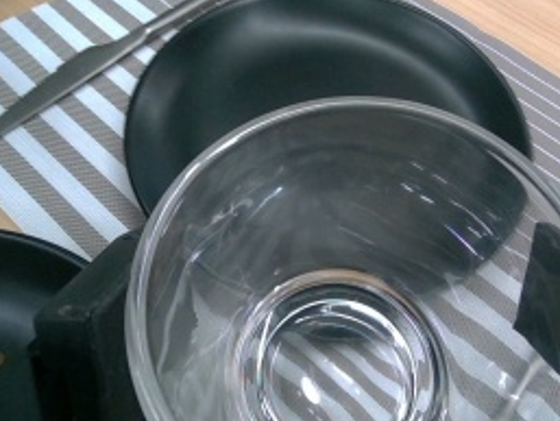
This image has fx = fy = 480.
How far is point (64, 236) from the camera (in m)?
0.238
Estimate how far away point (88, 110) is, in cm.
27.6
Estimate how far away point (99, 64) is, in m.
0.289
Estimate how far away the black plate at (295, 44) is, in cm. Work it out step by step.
Actual size ~ 20.3 cm
Opposite edges: (128, 113), (486, 59)
Apparent size = sqrt((486 - 128)**2 + (113 - 59)**2) = 362 px
Distance = focal length * actual size / apparent size = 480 * 20.3 / 362 = 26.9 cm
